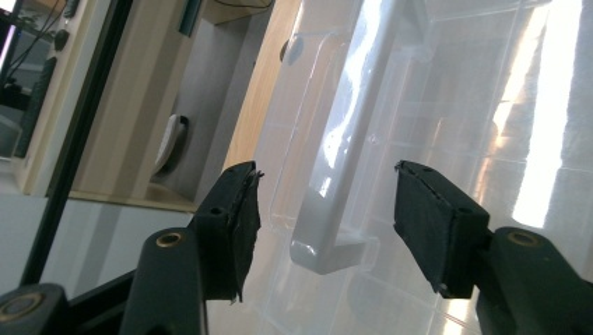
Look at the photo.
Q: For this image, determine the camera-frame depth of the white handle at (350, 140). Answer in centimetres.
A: The camera is 10.5 centimetres from the white handle at (350, 140).
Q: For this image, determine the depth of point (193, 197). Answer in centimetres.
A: The camera is 168.8 centimetres from point (193, 197).
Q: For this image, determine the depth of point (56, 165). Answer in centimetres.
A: The camera is 111.4 centimetres from point (56, 165).
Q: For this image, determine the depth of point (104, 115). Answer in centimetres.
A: The camera is 121.7 centimetres from point (104, 115).
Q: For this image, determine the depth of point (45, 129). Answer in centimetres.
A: The camera is 109.8 centimetres from point (45, 129).
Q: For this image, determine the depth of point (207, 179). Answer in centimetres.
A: The camera is 163.9 centimetres from point (207, 179).
